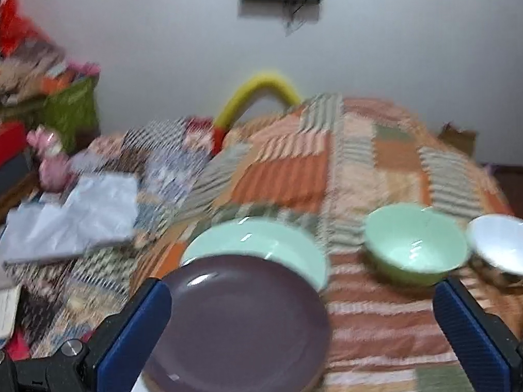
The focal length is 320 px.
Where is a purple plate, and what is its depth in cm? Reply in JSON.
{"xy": [241, 335], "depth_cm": 28.3}
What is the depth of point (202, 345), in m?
0.27
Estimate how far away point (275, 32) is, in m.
1.49
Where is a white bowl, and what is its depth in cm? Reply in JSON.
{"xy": [509, 250], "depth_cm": 42.5}
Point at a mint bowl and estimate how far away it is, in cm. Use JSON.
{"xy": [414, 245], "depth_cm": 44.0}
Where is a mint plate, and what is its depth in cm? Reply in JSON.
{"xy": [262, 242], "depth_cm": 44.1}
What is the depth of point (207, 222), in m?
0.49
